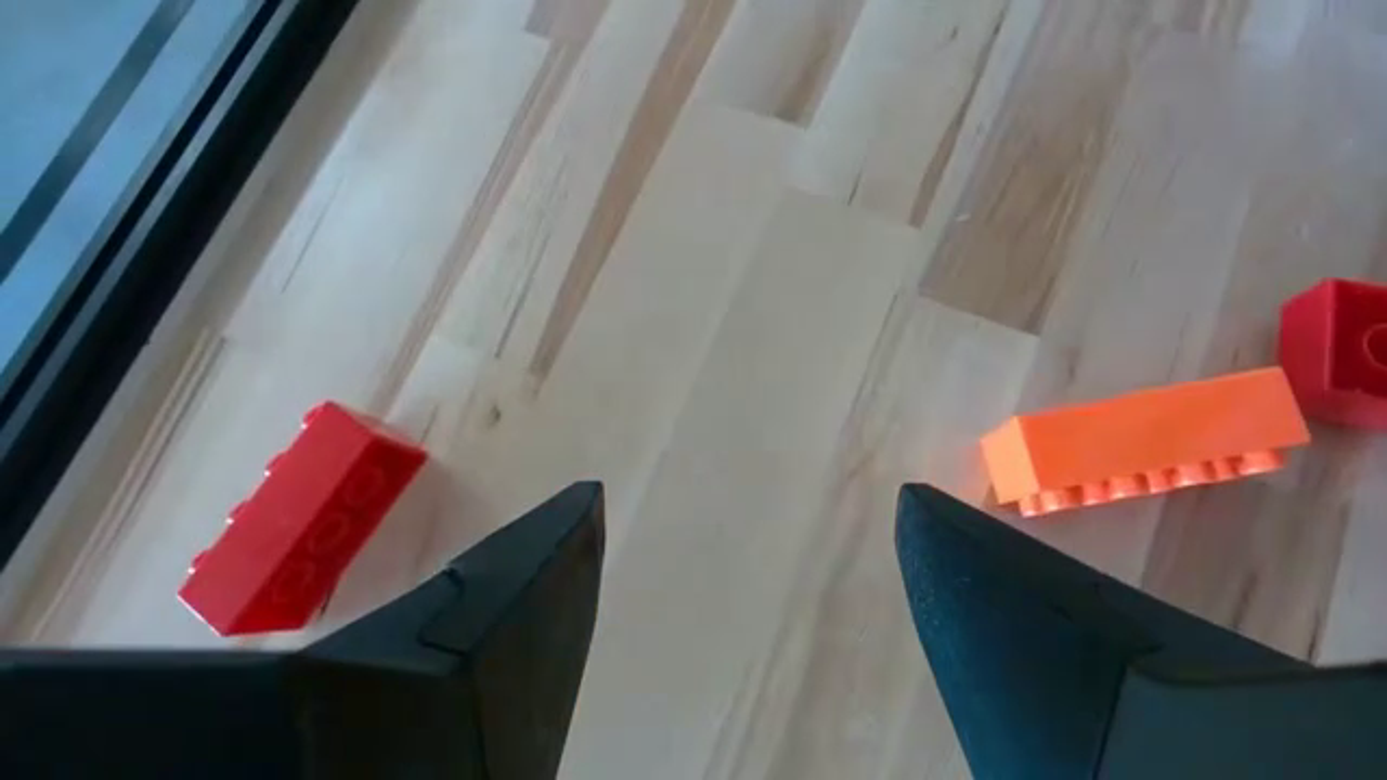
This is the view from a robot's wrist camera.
Q: What's the grasp width for the orange block @ (1158, 440), in centimeters? Digits only.
A: 2.6
Q: From this vantage point, how far off is the red block @ (263, 581), in centimeters? Digits only.
A: 18.3
